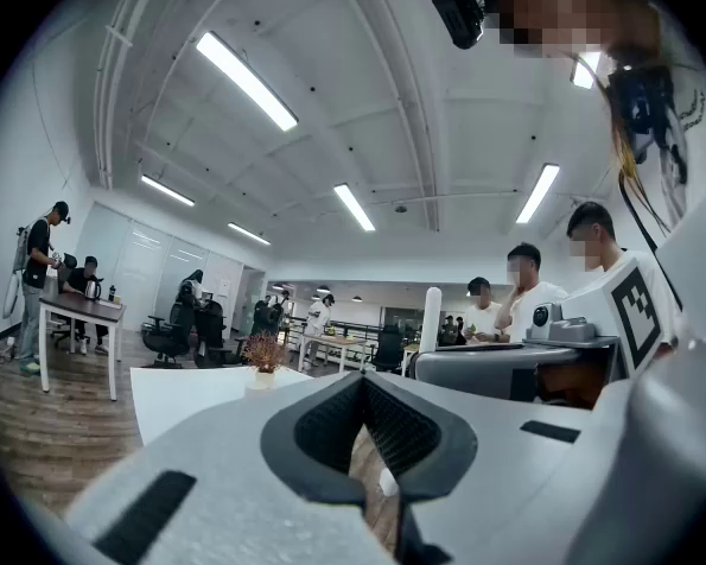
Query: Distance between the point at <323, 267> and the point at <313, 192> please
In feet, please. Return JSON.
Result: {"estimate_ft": 6.5}
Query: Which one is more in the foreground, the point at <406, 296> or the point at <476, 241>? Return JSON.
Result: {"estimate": "point at <476, 241>"}
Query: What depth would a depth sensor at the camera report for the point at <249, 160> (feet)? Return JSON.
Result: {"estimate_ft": 9.2}
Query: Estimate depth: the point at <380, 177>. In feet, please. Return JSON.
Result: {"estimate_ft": 9.6}
